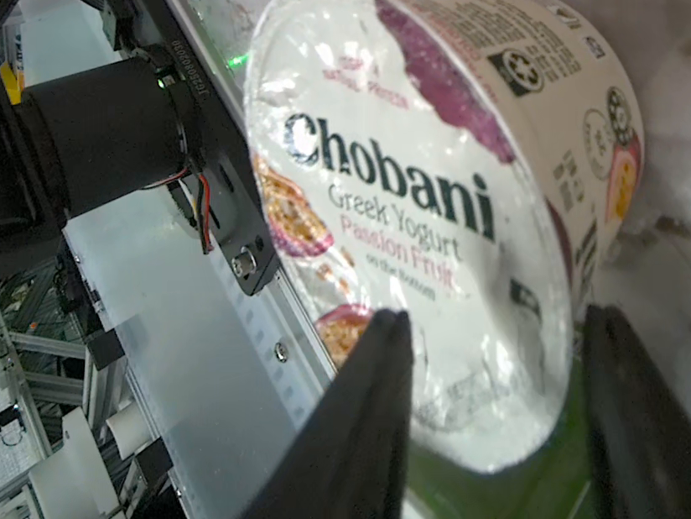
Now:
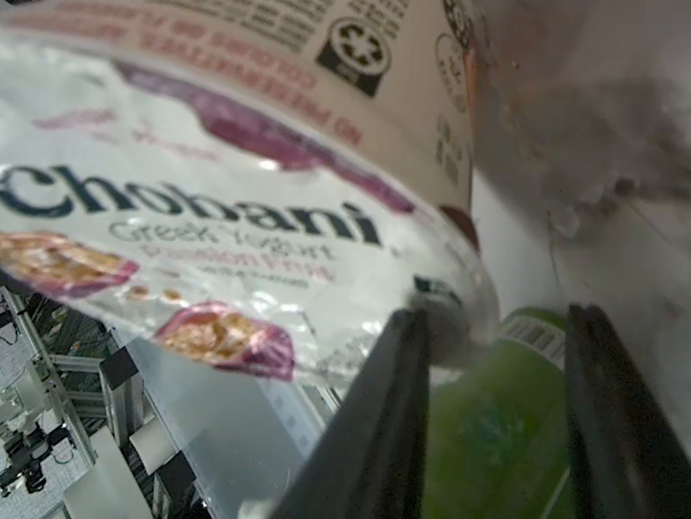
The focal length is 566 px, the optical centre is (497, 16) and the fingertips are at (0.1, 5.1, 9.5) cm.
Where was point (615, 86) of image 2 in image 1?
[667, 140]
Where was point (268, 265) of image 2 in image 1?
[413, 263]
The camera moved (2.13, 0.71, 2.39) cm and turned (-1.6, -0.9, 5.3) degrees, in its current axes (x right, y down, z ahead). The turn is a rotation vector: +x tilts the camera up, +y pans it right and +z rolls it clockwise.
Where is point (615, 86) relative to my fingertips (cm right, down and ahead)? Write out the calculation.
In image 1: (667, 140)
Lens distortion: small
Without the rotation = (667, 140) rotated by (1.6, 0.9, -5.3) degrees = (686, 108)
Disparity in x = 686 - 615 = 71 px
Pixels from centre = 686 - 497 = 189 px
Depth = (focal length * move right - pixels from centre * move ahead) / disparity = (566 * 2.13 - 189 * 2.39) / 71 = (1205.58 - 451.71) / 71 = 753.87 / 71 = 10.6 cm
Right of the camera = (x - centre x) * depth / focal length = (615 - 497) * 10.6 / 566 = 2.2 cm
Down from the camera = (y - centre y) * depth / focal length = (86 - 16) * 10.6 / 566 = 1.3 cm
From the fingertips = (right, down, depth) - fingertips = (2.2, 1.3, 10.6) - (0.1, 5.1, 9.5) = (2.1, -3.8, 1.1) cm
Would the fingertips close on that exact spot? no
